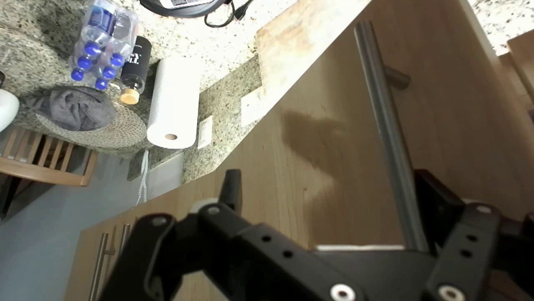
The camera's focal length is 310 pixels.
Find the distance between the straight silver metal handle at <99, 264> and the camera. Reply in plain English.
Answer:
The straight silver metal handle at <99, 264> sits about 63.3 cm away.
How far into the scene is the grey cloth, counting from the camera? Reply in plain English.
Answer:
102.4 cm or so.
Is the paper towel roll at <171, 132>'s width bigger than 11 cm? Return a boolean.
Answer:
True
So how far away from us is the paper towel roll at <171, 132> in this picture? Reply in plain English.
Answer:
98.1 cm or so.
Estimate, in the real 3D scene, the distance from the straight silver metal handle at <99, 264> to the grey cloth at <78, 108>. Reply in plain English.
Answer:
approx 61.5 cm
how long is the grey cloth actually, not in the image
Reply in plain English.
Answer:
close to 28.6 cm
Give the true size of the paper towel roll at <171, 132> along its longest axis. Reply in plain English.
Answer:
Around 32.4 cm long.
